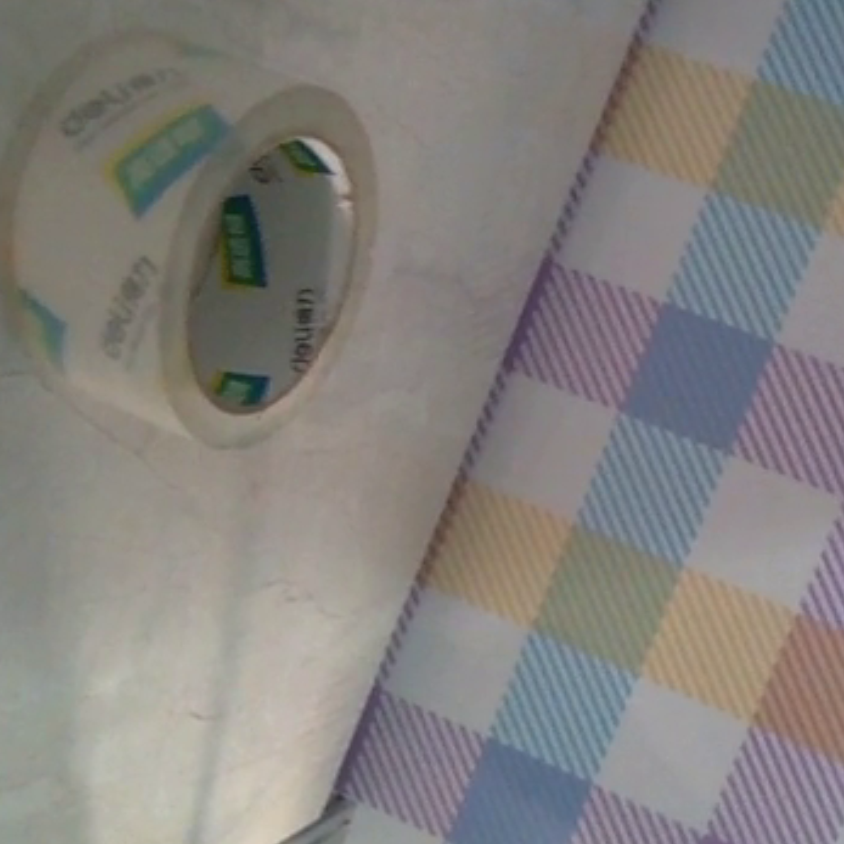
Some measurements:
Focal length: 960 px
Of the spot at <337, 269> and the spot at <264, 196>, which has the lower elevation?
The spot at <264, 196> is lower.
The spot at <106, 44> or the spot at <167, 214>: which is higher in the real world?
The spot at <167, 214> is higher.
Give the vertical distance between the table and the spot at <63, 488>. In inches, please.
Its height is 0.0 inches.
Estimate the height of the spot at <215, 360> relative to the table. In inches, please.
Its height is 0.9 inches.
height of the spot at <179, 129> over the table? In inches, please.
Its height is 1.4 inches.
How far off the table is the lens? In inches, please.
It's 7.5 inches up.
